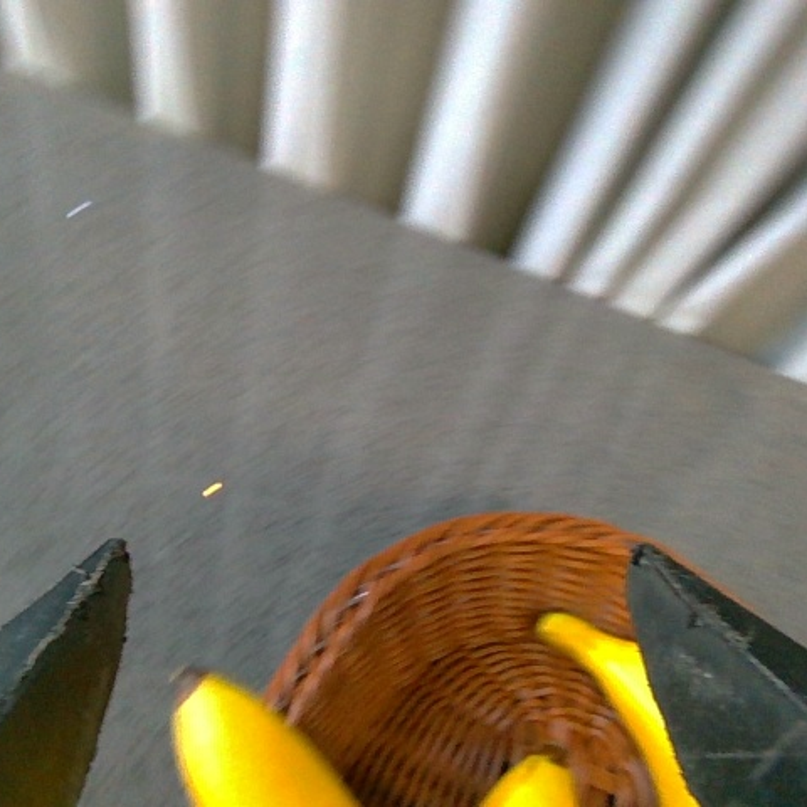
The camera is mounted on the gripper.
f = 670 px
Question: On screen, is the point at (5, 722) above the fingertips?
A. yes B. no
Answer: B

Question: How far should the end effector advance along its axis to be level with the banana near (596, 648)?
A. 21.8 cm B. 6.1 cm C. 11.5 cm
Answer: C

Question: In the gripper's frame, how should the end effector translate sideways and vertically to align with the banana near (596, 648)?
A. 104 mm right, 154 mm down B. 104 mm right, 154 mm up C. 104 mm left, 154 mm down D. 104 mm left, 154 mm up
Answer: A

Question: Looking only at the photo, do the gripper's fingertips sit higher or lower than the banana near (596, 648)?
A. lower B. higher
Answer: B

